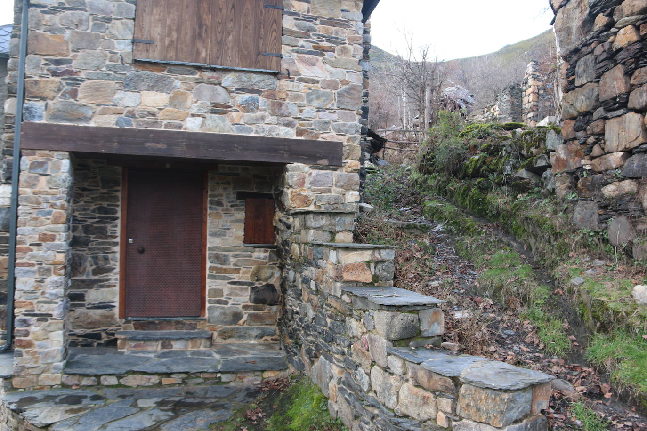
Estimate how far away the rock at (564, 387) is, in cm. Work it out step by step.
Opposite edges: (552, 380), (577, 394)
Physical size ≈ 21.8 cm
Apparent size = √((577 − 552)² + (394 − 380)²) = 29 px
Focal length ≈ 430 px
Depth = focal length × physical size / apparent size = 430 × 21.8 / 29 = 323.2 cm
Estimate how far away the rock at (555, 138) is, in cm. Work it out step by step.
Opposite edges: (554, 128), (554, 150)
Physical size ≈ 29.2 cm
Apparent size = 150 − 128 = 22 px
Depth = focal length × physical size / apparent size = 430 × 29.2 / 22 = 570.7 cm
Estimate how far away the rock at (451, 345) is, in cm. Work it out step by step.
Opposite edges: (440, 344), (460, 348)
Physical size ≈ 13.9 cm
Apparent size = √((460 − 440)² + (348 − 344)²) = 20 px
Depth = focal length × physical size / apparent size = 430 × 13.9 / 20 = 298.9 cm
